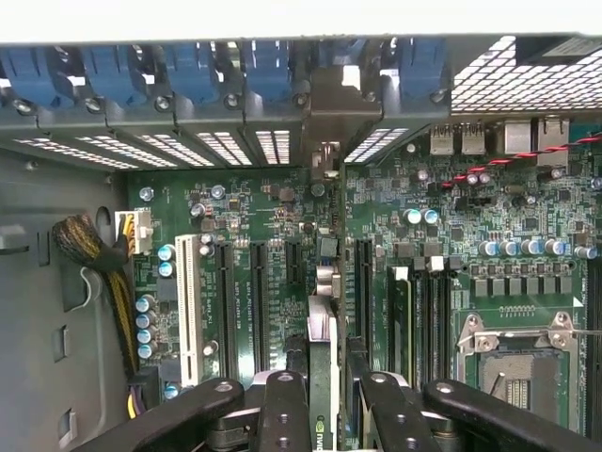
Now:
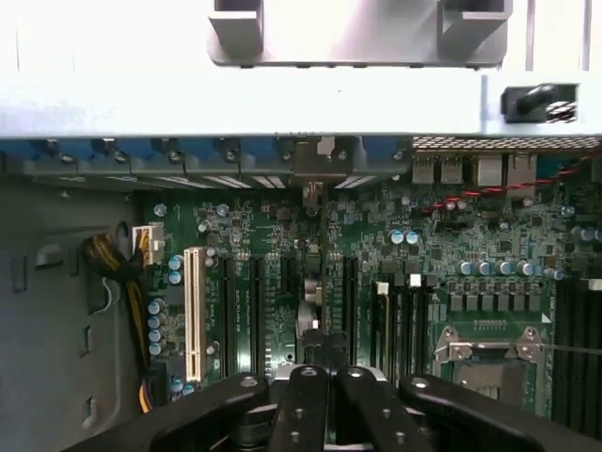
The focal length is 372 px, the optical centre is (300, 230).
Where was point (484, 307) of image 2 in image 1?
[512, 291]
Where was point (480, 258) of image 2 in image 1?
[504, 238]
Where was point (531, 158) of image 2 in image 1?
[563, 122]
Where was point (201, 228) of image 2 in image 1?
[194, 212]
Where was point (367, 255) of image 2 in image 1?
[380, 238]
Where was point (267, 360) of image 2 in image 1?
[272, 359]
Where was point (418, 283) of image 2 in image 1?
[440, 267]
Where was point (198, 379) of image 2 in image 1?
[194, 383]
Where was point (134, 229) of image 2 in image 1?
[117, 214]
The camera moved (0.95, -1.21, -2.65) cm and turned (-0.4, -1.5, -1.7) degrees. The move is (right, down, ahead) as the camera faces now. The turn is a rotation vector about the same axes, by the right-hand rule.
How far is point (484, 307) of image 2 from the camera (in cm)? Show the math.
Match in image 1: (512, 291)
Lens distortion: small
Without the rotation = (512, 291) rotated by (0.4, 1.5, 1.7) degrees = (523, 296)
Disparity in x = 523 - 484 = 39 px
Pixels from centre = 523 - 300 = 223 px
Depth = (focal length * move right - pixels from centre * move ahead) / disparity = (372 * 0.95 - 223 * (-2.65)) / 39 = (353.4 - (-590.95)) / 39 = 944.35 / 39 = 24.2 cm
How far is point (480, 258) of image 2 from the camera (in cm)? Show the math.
Match in image 1: (504, 238)
Lens distortion: small
Without the rotation = (504, 238) rotated by (0.4, 1.5, 1.7) degrees = (517, 242)
Disparity in x = 517 - 480 = 37 px
Pixels from centre = 517 - 300 = 217 px
Depth = (focal length * move right - pixels from centre * move ahead) / disparity = (372 * 0.95 - 217 * (-2.65)) / 37 = (353.4 - (-575.05)) / 37 = 928.45 / 37 = 25.1 cm
